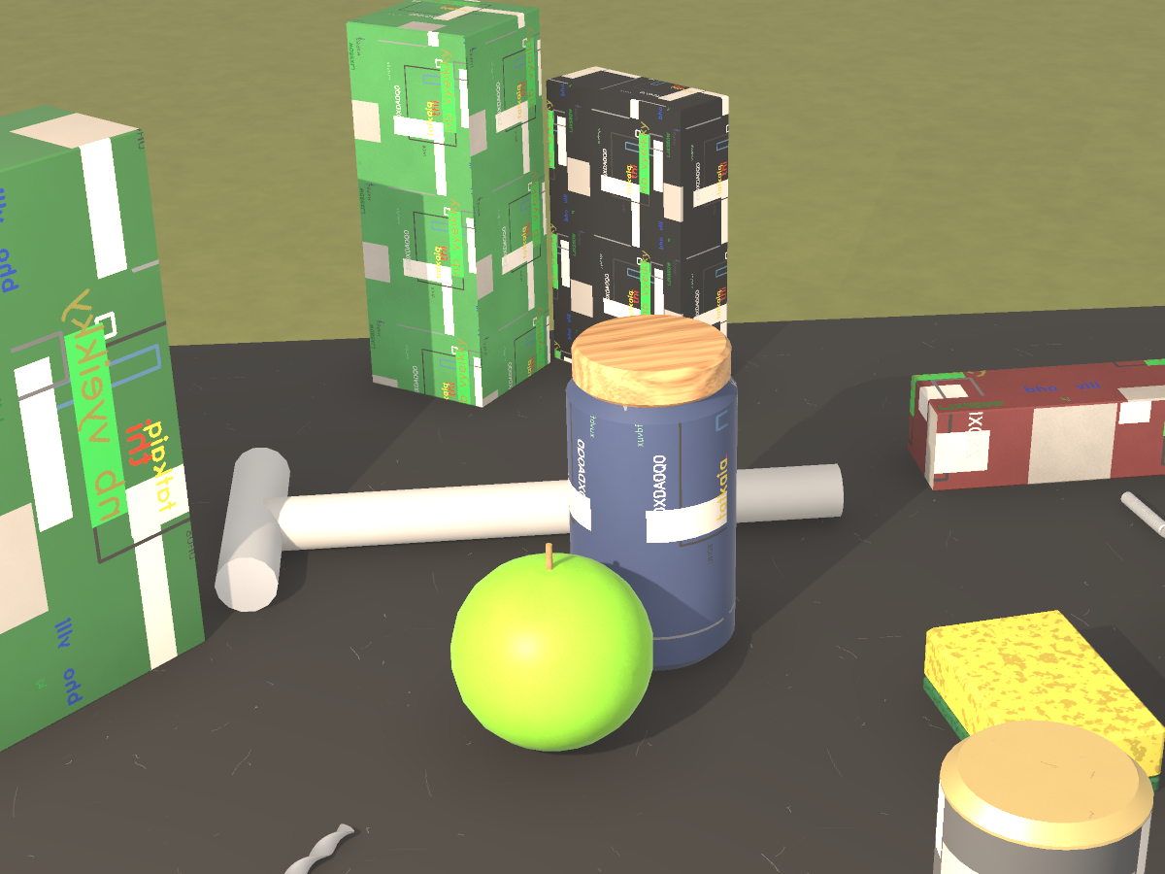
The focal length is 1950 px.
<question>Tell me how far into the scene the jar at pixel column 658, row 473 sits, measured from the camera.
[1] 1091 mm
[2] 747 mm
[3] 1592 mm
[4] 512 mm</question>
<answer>[2]</answer>
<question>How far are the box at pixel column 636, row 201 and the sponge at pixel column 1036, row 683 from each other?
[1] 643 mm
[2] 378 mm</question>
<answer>[2]</answer>
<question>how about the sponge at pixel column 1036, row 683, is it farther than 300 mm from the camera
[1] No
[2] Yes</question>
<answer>[2]</answer>
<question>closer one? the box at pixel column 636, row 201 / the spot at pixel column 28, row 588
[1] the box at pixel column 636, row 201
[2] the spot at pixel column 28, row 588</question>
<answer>[2]</answer>
